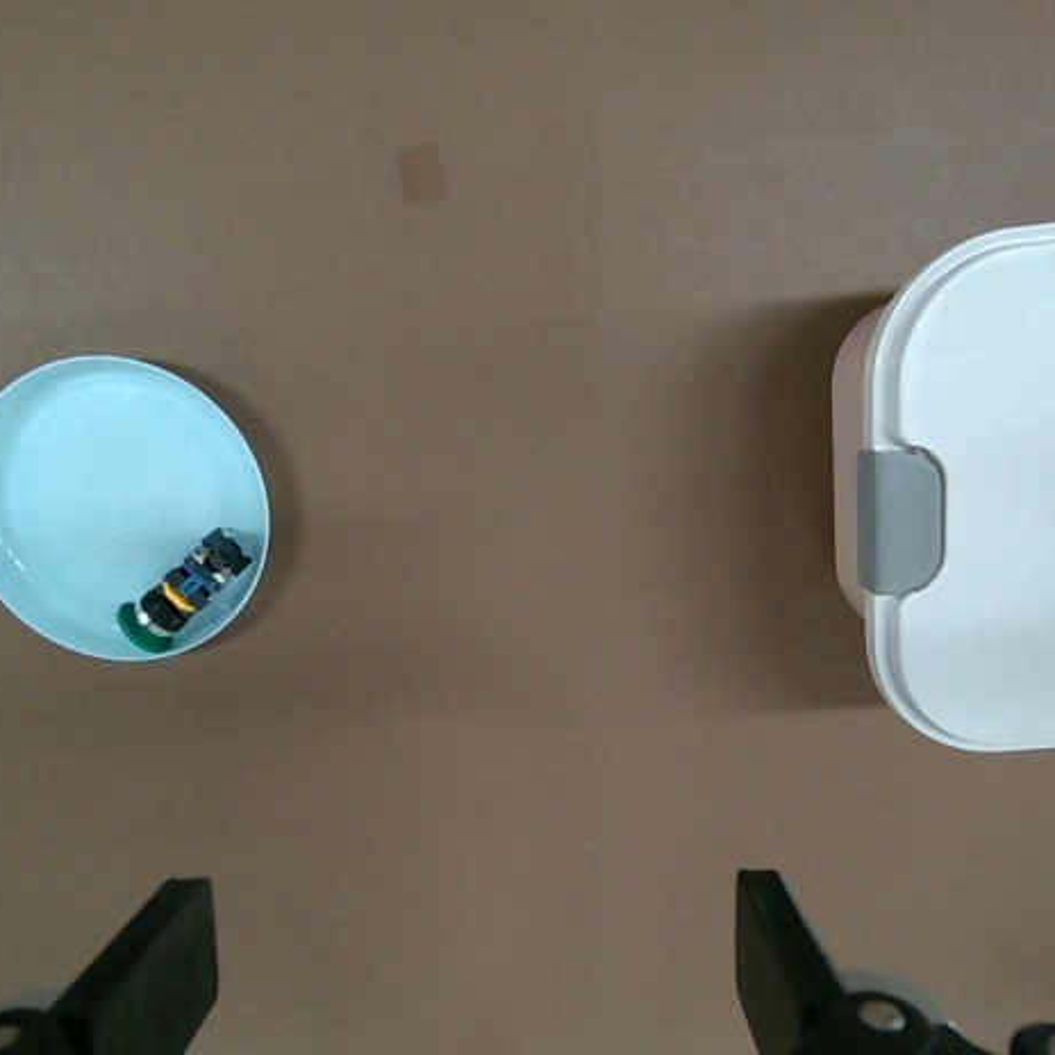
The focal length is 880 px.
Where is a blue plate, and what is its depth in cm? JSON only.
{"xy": [103, 467], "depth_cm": 53.6}
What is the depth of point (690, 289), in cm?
51.2
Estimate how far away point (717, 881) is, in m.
0.60
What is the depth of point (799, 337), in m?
0.52
